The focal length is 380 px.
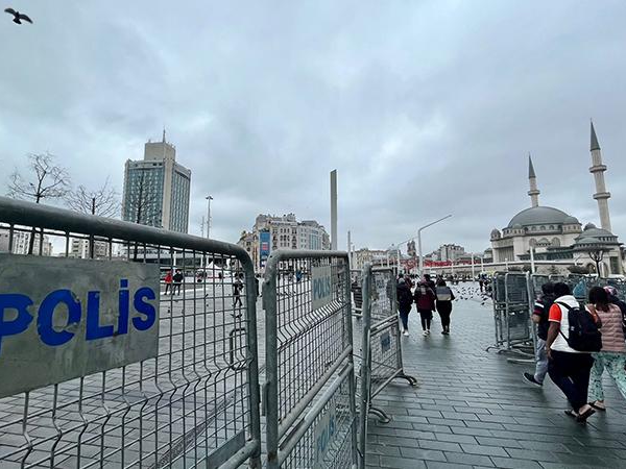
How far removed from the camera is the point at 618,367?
16.9 ft

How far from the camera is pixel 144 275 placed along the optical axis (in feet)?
4.13

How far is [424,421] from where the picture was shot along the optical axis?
4.71m

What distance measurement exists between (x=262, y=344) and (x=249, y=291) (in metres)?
5.26

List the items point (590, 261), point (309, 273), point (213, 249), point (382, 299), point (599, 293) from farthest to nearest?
point (590, 261) > point (382, 299) > point (599, 293) > point (309, 273) > point (213, 249)

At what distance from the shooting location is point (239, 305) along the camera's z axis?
1.73 m

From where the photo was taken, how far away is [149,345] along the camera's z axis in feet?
4.21

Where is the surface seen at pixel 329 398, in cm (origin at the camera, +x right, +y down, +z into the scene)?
(10, 107, 246)

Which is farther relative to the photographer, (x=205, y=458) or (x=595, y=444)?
(x=595, y=444)

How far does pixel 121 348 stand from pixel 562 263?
94.3 meters

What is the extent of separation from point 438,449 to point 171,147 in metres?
50.8

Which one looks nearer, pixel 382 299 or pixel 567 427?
pixel 567 427

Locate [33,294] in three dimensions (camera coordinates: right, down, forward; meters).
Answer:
(-0.70, 0.15, 0.91)

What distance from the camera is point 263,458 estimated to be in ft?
11.1

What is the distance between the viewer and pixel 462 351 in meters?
8.80

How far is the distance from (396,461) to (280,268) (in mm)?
2845

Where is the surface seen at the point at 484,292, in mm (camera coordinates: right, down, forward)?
(13430, 4581, 30447)

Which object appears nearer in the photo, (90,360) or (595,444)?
(90,360)

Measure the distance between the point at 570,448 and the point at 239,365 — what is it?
13.7 ft

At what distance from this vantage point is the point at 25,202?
36.3 inches

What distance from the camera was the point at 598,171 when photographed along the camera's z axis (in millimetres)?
77630

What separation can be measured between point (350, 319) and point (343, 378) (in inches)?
21.3

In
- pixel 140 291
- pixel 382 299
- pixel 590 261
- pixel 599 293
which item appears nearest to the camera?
pixel 140 291
